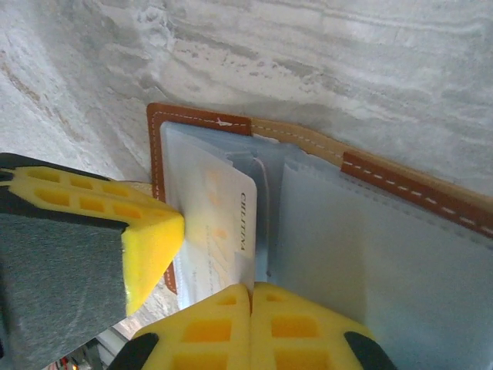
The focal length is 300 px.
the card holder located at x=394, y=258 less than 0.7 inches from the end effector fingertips no
